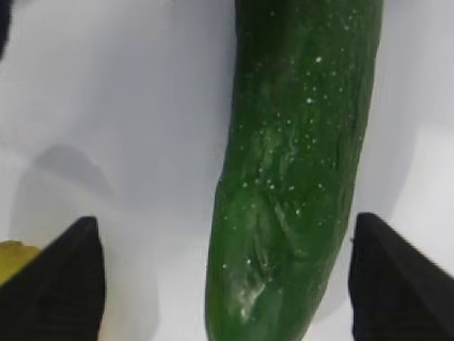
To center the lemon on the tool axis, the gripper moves 7.8 centimetres to the left and 4.3 centimetres down.
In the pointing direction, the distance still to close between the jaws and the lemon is 5.6 centimetres.
